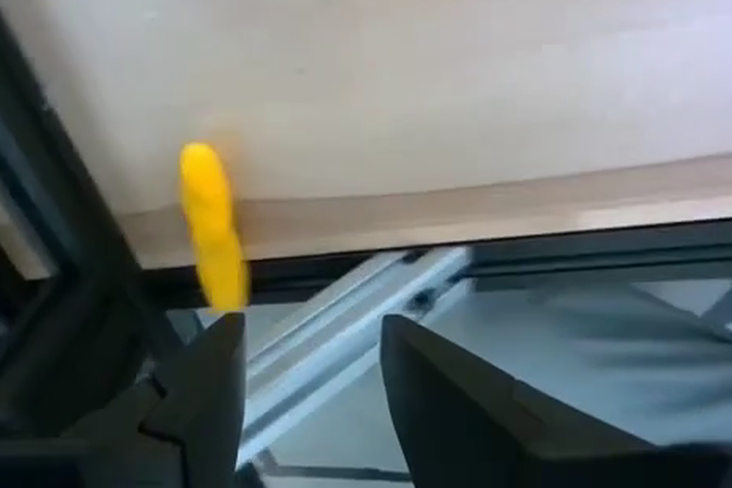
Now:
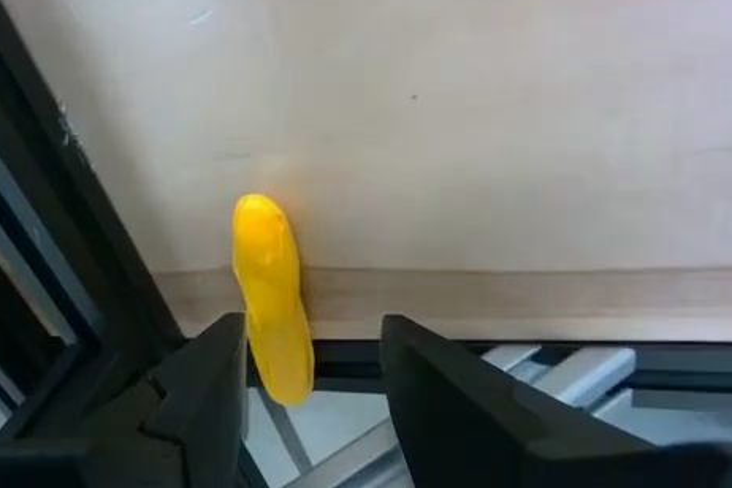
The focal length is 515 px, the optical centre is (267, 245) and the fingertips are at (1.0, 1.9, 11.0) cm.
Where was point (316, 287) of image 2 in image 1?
[247, 216]
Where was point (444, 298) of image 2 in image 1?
[341, 219]
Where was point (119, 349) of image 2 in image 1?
[91, 280]
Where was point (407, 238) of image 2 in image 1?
[312, 173]
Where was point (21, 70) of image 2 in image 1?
[9, 50]
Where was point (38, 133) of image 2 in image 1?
[25, 103]
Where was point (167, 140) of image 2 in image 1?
[126, 104]
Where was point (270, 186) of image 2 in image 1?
[207, 137]
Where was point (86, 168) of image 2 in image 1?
[60, 130]
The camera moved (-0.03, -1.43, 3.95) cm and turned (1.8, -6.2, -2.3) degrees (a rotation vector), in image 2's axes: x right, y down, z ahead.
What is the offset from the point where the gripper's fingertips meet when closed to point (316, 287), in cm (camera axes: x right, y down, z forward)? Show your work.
Same point in image 1: (247, 216)
Lens distortion: small
Without the rotation = (247, 216) rotated by (-1.8, 6.2, 2.3) degrees = (304, 233)
Shift in y = 233 − 287 = -54 px
Pixels from centre = 233 − 245 = -12 px
Depth = (focal length × move down − pixels from centre × move ahead) / shift = (515 × (-1.43) − (-12) × 3.95) / (-54) = (-736.45 − (-47.4)) / (-54) = -689.05 / (-54) = 12.8 cm
Right of the camera = (x − centre x) × depth / focal length = (316 − 267) × 12.8 / 515 = 1.2 cm
Down from the camera = (y − centre y) × depth / focal length = (287 − 245) × 12.8 / 515 = 1.0 cm
From the fingertips = (right, down, depth) − fingertips = (1.2, 1.0, 12.8) − (1.0, 1.9, 11.0) = (0.2, -0.9, 1.8) cm
Would the fingertips close on that exact spot? no
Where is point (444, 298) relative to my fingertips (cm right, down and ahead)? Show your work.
Same point in image 1: (341, 219)
Lens distortion: small
Without the rotation = (341, 219) rotated by (-1.8, 6.2, 2.3) degrees = (400, 239)
Shift in y = 239 − 298 = -59 px
Pixels from centre = 239 − 245 = -6 px
Depth = (focal length × move down − pixels from centre × move ahead) / shift = (515 × (-1.43) − (-6) × 3.95) / (-59) = (-736.45 − (-23.7)) / (-59) = -712.75 / (-59) = 12.1 cm
Right of the camera = (x − centre x) × depth / focal length = (444 − 267) × 12.1 / 515 = 4.2 cm
Down from the camera = (y − centre y) × depth / focal length = (298 − 245) × 12.1 / 515 = 1.2 cm
From the fingertips = (right, down, depth) − fingertips = (4.2, 1.2, 12.1) − (1.0, 1.9, 11.0) = (3.2, -0.7, 1.1) cm
Would the fingertips close on that exact spot? maybe
